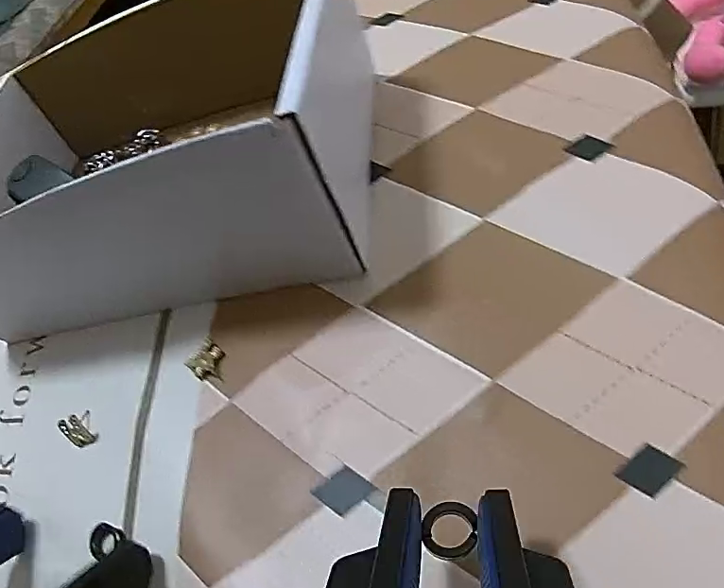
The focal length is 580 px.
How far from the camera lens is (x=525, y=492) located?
0.464ft

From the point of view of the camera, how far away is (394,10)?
0.292 metres

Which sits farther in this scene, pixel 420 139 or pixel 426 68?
pixel 426 68

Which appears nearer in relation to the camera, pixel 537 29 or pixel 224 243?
pixel 224 243

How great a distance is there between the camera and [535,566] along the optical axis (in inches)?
3.21

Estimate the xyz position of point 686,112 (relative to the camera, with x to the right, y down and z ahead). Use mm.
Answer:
(128, -78, 203)

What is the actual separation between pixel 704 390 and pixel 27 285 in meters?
0.232

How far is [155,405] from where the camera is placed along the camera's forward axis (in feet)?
0.632

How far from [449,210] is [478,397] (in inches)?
2.81

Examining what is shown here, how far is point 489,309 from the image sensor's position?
0.174 metres

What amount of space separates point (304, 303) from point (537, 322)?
0.077 meters

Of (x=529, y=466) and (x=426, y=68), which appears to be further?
(x=426, y=68)

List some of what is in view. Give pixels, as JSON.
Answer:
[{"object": "black ring", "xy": [452, 526]}]

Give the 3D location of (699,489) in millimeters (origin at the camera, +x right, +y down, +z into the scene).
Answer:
(86, 49, 126)

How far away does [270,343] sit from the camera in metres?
0.192

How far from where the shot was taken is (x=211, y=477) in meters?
0.171

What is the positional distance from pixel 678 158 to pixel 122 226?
0.190 metres

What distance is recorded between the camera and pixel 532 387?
157 millimetres
